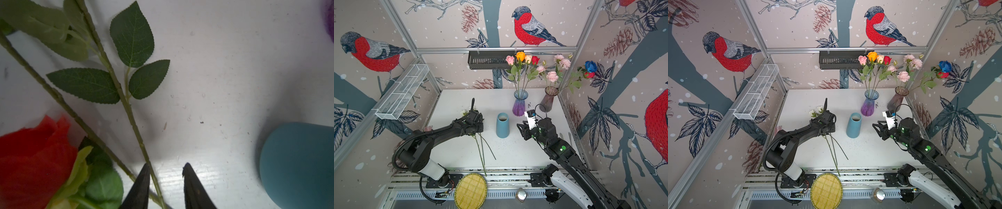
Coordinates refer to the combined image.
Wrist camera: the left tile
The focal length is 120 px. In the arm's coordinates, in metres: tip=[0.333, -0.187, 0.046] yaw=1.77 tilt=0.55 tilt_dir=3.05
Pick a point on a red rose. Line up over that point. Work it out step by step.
Red rose: pixel (32, 159)
Where the gripper would land: (159, 153)
Error right in the picture ≈ -0.085 m
Error up in the picture ≈ 0.016 m, ignoring height (the point only appears below the landing spot because of the viewpoint)
Picture right, in the arm's axes = (cos(yaw), sin(yaw)) = (cos(1.77), sin(1.77)) = (-0.198, 0.980)
Picture up, in the arm's axes = (-sin(yaw), cos(yaw)) = (-0.980, -0.198)
Move = error right × picture right + error up × picture up = -0.085 × (-0.198, 0.980) + 0.016 × (-0.980, -0.198) = (0.001, -0.086) m
Goal = tip + move = (0.333, -0.187) + (0.001, -0.086) = (0.334, -0.273) m
Distance to move = √(0.001² + (-0.086)²) = 0.086 m
Lined up already (within 0.02 m)? 0.086 ≥ 0.02, so no
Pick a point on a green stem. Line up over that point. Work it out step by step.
Green stem: pixel (136, 126)
Where the gripper would land: (159, 153)
Error right in the picture ≈ -0.026 m
Error up in the picture ≈ 0.028 m
Picture right, in the arm's axes = (cos(yaw), sin(yaw)) = (cos(1.77), sin(1.77)) = (-0.198, 0.980)
Picture up, in the arm's axes = (-sin(yaw), cos(yaw)) = (-0.980, -0.198)
Move = error right × picture right + error up × picture up = -0.026 × (-0.198, 0.980) + 0.028 × (-0.980, -0.198) = (-0.022, -0.031) m
Goal = tip + move = (0.333, -0.187) + (-0.022, -0.031) = (0.311, -0.218) m
Distance to move = √((-0.022)² + (-0.031)²) = 0.038 m
Lined up already (within 0.02 m)? 0.038 ≥ 0.02, so no
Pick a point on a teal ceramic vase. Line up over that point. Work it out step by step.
Teal ceramic vase: pixel (297, 163)
Where the gripper would land: (159, 153)
Error right in the picture ≈ 0.128 m
Error up in the picture ≈ -0.004 m
Picture right, in the arm's axes = (cos(yaw), sin(yaw)) = (cos(1.77), sin(1.77)) = (-0.198, 0.980)
Picture up, in the arm's axes = (-sin(yaw), cos(yaw)) = (-0.980, -0.198)
Move = error right × picture right + error up × picture up = 0.128 × (-0.198, 0.980) + (-0.004) × (-0.980, -0.198) = (-0.021, 0.126) m
Goal = tip + move = (0.333, -0.187) + (-0.021, 0.126) = (0.312, -0.061) m
Distance to move = √((-0.021)² + 0.126²) = 0.128 m
Lined up already (within 0.02 m)? 0.128 ≥ 0.02, so no
